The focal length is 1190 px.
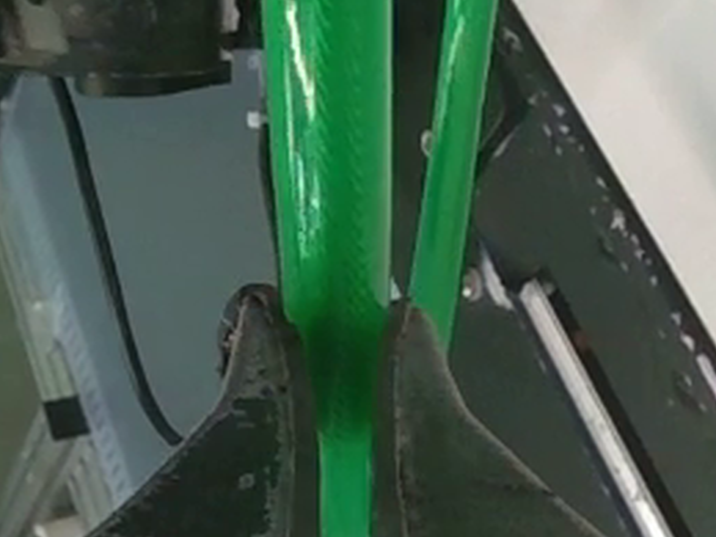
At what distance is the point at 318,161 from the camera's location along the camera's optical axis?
11.7 centimetres

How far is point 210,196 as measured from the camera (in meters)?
0.613

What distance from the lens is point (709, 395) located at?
35.1cm

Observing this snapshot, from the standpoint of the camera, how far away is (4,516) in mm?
944

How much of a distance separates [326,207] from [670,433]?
27.4 cm

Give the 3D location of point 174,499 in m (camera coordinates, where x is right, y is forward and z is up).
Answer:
(-0.013, 0.087, -0.016)

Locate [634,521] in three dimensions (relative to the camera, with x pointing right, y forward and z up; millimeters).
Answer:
(88, 385, -80)

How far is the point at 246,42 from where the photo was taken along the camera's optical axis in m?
0.423

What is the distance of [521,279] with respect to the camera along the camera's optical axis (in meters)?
0.414

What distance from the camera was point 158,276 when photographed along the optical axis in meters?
0.684

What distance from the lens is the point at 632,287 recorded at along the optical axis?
1.223ft

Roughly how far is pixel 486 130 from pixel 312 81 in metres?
0.300

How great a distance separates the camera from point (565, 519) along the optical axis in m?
0.084

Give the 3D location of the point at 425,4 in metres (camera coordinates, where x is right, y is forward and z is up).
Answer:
(0.024, 0.425, 0.096)
